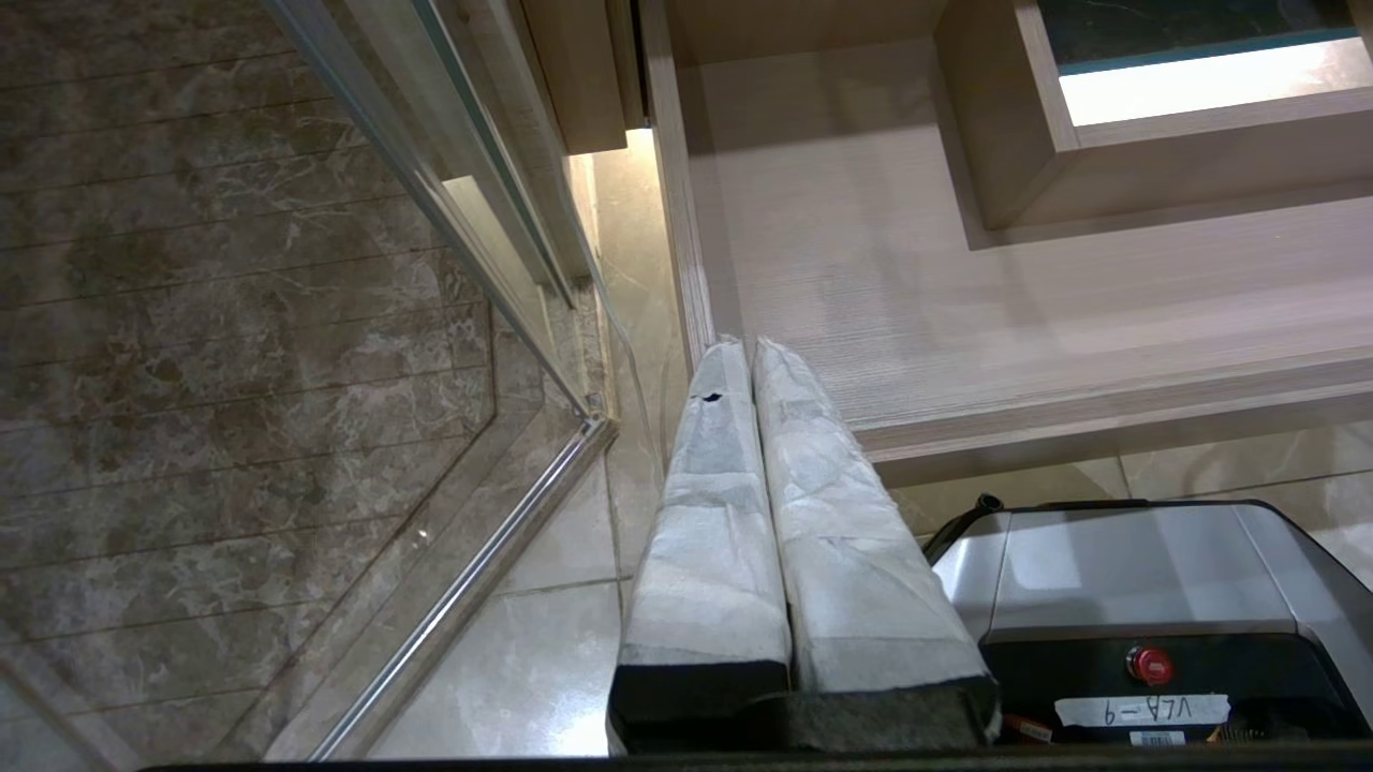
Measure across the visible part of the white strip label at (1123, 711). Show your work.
Real span ~ 12.8 cm
Endpoints: (1057, 713), (1229, 709)
Apparent span = sqrt((1229 - 1057)**2 + (713 - 709)**2) = 172 px
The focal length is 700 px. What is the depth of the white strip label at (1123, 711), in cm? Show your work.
Depth = focal length * real span / apparent span = 700 * 12.8 / 172 = 52.1 cm
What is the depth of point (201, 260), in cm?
86.2
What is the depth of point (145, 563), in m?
0.764
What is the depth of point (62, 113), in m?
0.923
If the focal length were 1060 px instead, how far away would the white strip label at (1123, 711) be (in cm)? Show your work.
Depth = focal length * real span / apparent span = 1060 * 12.8 / 172 = 78.9 cm
